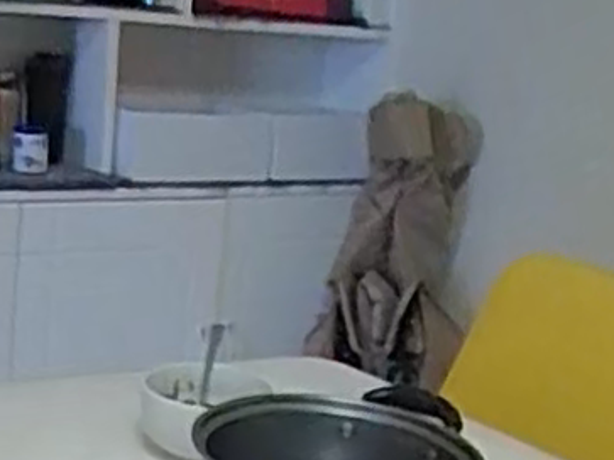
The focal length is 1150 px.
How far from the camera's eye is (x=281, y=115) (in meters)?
2.072

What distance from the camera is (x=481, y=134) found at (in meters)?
2.037

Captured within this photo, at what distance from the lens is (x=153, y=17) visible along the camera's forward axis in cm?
188.6

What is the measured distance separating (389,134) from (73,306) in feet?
2.041

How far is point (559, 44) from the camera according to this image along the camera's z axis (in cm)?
197.9

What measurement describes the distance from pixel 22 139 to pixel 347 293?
25.86 inches

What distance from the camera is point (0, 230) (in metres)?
1.767

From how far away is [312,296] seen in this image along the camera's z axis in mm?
2099

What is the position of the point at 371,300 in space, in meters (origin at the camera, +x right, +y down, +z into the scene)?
(0.113, 0.129, 2.098)

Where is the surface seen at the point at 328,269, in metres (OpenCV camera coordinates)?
(0.036, 0.073, 2.087)

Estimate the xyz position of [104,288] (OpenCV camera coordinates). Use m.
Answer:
(-0.340, 0.098, 1.891)

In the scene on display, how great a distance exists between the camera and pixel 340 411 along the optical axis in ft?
2.766

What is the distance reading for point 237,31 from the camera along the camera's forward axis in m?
1.971

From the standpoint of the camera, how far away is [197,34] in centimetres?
193.0

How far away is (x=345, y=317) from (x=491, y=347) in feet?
3.168
